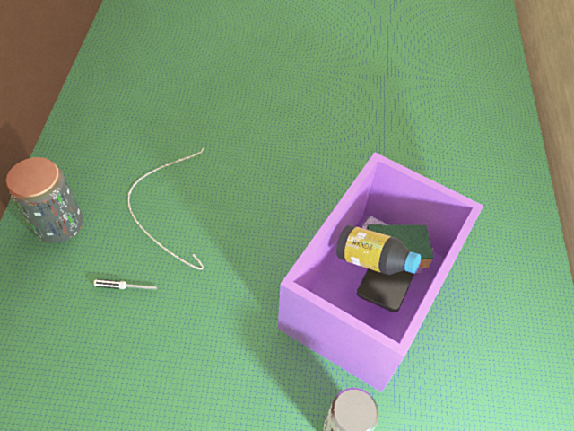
**Which one is closer to the lens, the surface at <406, 155> or the screwdriver seen at <119, 285>, in this image?**
The screwdriver seen at <119, 285>

**Which one is closer to the lens, the surface at <80, 219> or the surface at <80, 375>, in this image?**
The surface at <80, 375>

**How far does the camera sit from the surface at <396, 189>? In cm, please.**
96.5 cm

**the camera and the bottle seen at <375, 251> more than 150 cm apart?**
No

**What's the 3D distance the bottle seen at <375, 251> to the surface at <406, 155>? In cm, please.**
39.4 cm

**Not the pixel distance, the real one: how far is the jar seen at <45, 199> from the screwdriver seen at <119, 285>? In cm, please.**
18.8 cm

**How far into the scene is the jar seen at <45, 199>, counting from the camera? In cm, please.**
91.5 cm

**I want to know how far the surface at <268, 337> is from the camera. In cm, please.**
93.5 cm

